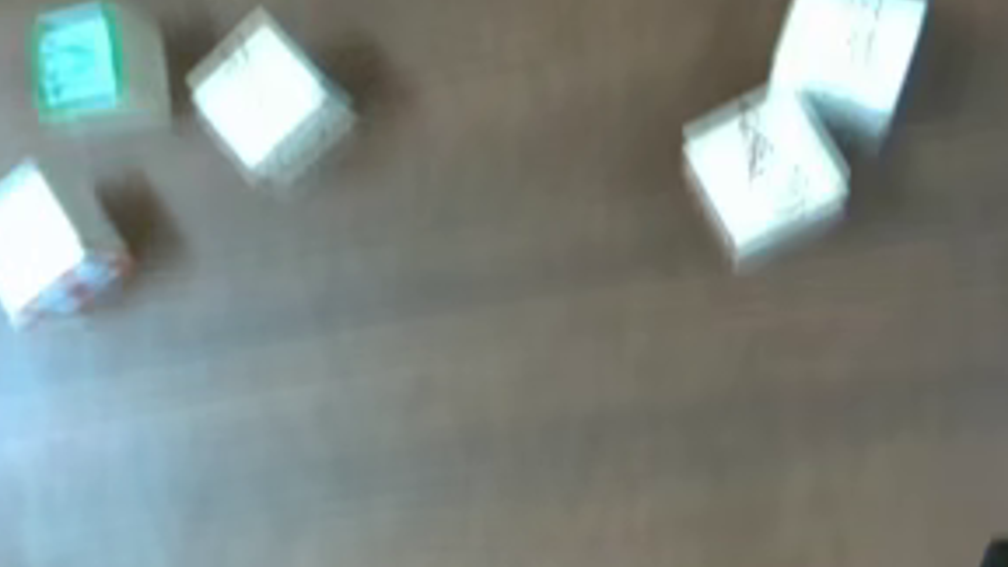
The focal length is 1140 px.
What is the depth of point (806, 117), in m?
0.280
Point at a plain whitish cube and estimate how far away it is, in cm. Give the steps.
Pixel: (862, 5)
Endpoints: (786, 26), (907, 64)
Size in the image = √((907 - 786)² + (64 - 26)²) = 127 px
Real size ≈ 3.0 cm
Depth = focal length · real size / size in the image = 1140 · 3.0 / 127 = 26.9 cm
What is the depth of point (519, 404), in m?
0.313
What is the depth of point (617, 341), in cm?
31.0
